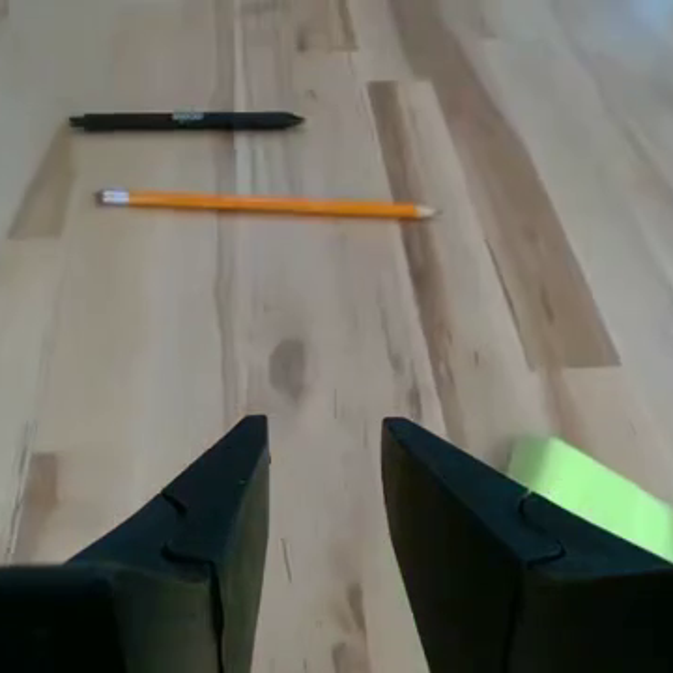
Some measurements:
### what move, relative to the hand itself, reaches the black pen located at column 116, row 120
11.0 centimetres left; 5.1 centimetres up; 30.4 centimetres forward

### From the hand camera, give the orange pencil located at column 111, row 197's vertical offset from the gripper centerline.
1.0 centimetres up

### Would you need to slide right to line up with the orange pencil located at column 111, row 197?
Nope

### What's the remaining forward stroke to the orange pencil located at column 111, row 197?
Roughly 25.3 centimetres

